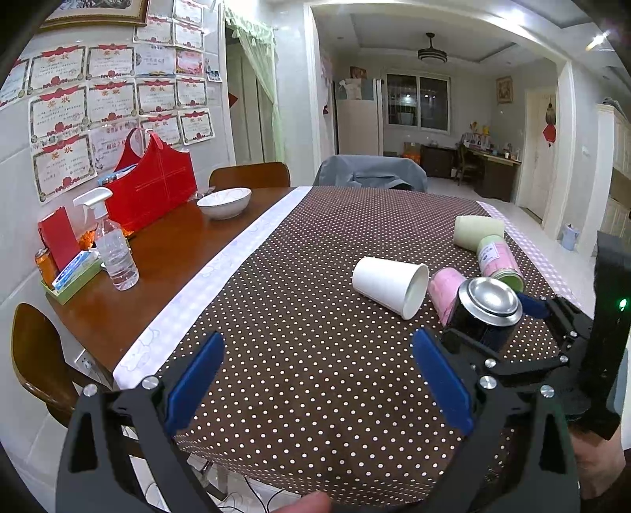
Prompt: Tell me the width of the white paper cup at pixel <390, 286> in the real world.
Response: 2.4 in

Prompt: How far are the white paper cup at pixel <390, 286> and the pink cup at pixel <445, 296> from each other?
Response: Straight line: 2.9 in.

